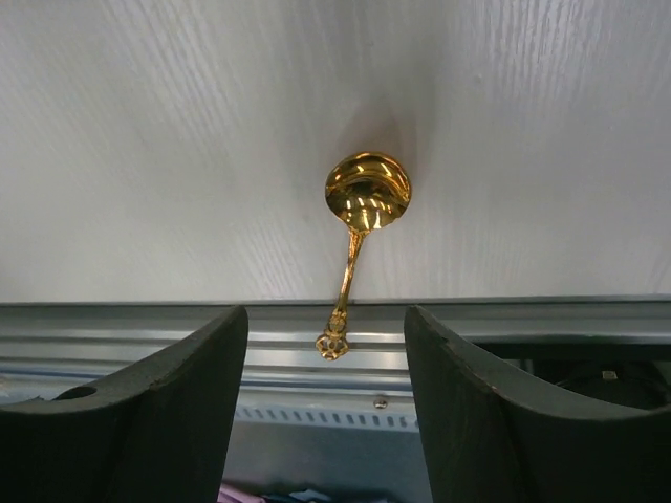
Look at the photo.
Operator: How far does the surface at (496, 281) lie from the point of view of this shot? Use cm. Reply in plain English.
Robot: The depth is 20.2 centimetres.
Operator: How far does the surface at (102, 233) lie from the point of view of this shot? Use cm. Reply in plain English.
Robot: The depth is 21.9 centimetres.
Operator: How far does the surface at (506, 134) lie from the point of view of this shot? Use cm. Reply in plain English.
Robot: The depth is 14.8 centimetres.
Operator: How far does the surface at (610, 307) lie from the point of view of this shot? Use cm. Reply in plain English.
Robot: The depth is 20.5 centimetres.
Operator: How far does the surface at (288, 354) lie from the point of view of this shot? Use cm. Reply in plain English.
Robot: The depth is 27.3 centimetres.
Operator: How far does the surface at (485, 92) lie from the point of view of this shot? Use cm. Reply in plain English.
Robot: The depth is 13.9 centimetres.
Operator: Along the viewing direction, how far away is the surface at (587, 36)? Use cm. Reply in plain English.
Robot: It's about 12.3 centimetres away.
